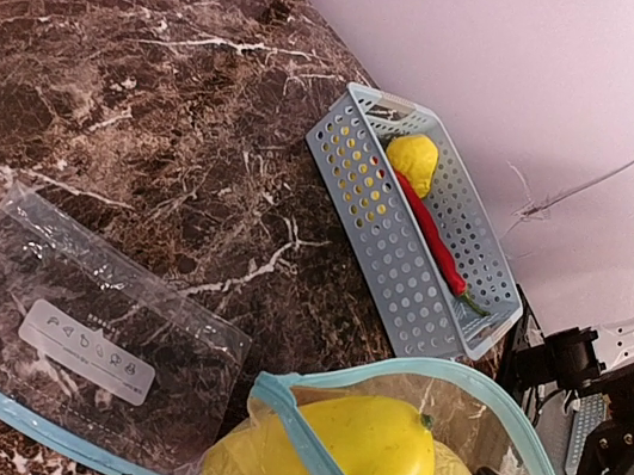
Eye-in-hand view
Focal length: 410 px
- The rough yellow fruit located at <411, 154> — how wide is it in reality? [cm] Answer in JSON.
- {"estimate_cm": 6.9}
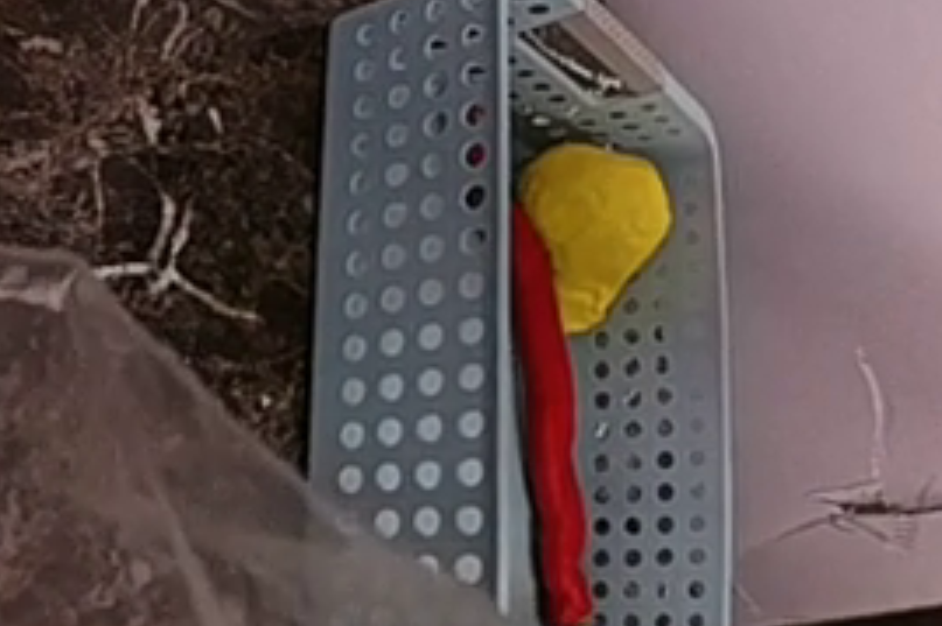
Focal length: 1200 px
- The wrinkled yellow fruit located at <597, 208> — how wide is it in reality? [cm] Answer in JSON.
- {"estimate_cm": 5.7}
